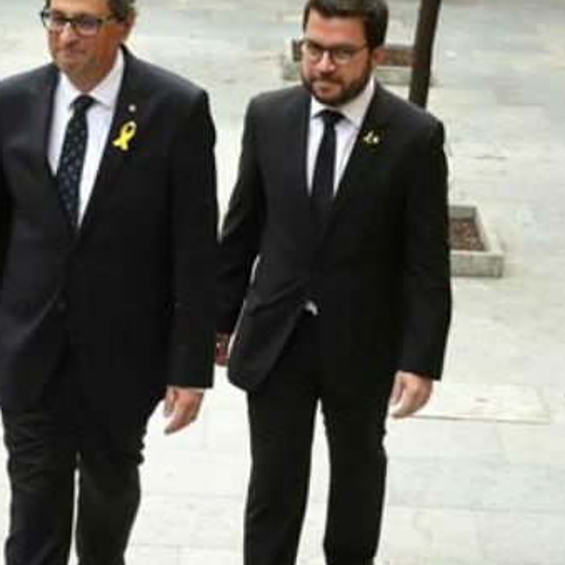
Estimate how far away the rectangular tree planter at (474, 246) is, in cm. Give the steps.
Edges: (476, 206), (476, 279)
True size ≈ 30.6 cm
Size in pixels = 279 - 206 = 73 px
Focal length ≈ 2460 px
Distance = focal length × true size / size in pixels = 2460 × 30.6 / 73 = 1031.2 cm
